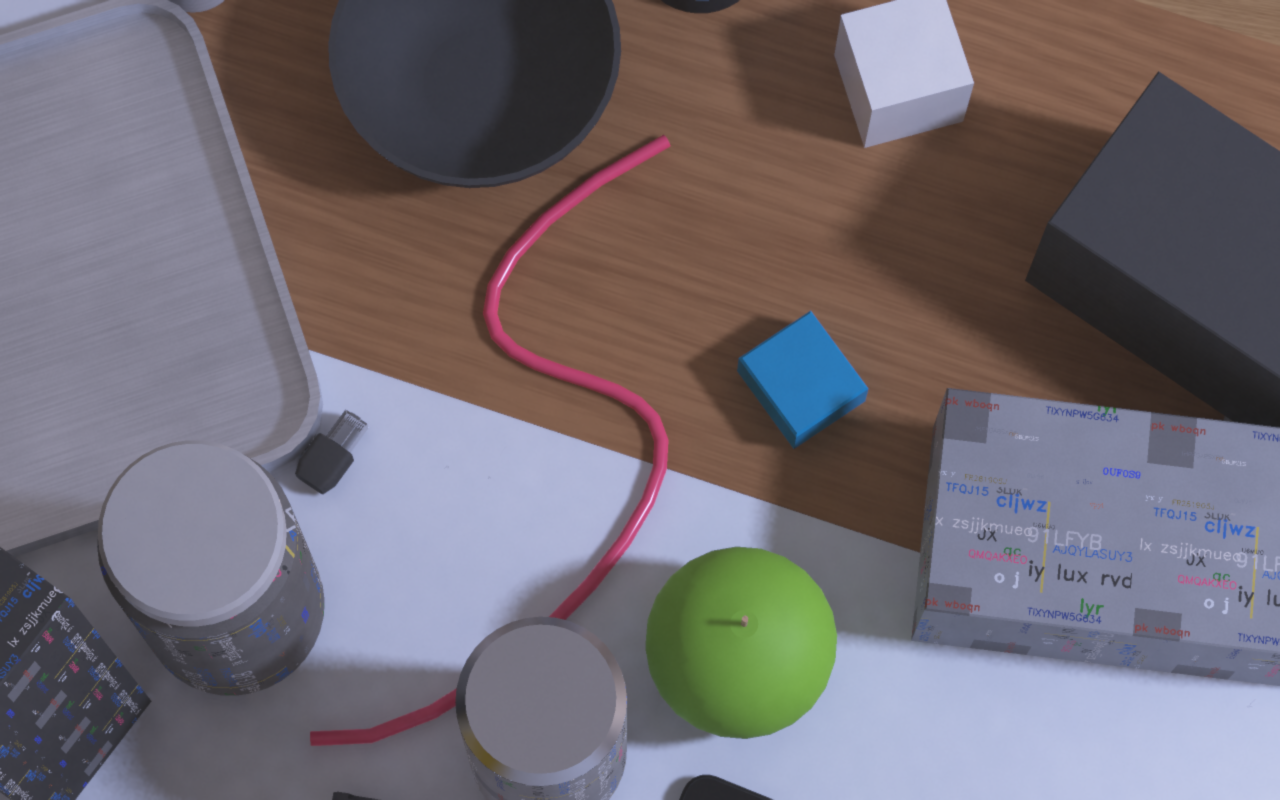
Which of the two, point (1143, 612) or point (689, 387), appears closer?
point (1143, 612)

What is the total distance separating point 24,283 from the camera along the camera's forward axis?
1.377 metres

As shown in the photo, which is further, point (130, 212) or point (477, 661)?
point (130, 212)

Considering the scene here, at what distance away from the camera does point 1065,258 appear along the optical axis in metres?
1.328

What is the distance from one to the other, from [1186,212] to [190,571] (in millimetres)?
437

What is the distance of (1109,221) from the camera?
1.306 metres

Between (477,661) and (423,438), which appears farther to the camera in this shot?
(423,438)

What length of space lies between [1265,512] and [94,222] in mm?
520

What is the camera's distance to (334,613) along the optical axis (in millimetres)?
1341

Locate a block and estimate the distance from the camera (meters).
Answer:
[802, 379], 1.347 meters

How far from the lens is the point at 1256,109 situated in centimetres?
140.5

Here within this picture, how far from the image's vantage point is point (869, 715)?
133.0 cm

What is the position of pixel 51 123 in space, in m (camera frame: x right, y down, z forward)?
(-0.261, -0.123, 1.398)

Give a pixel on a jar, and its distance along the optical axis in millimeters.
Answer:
(211, 567), 1197 millimeters

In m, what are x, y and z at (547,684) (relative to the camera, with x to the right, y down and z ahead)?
(-0.036, 0.109, 1.209)

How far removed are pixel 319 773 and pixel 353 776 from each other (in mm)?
14

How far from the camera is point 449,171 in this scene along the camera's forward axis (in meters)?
1.377

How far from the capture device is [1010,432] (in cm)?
129.8

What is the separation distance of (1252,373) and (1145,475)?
63mm
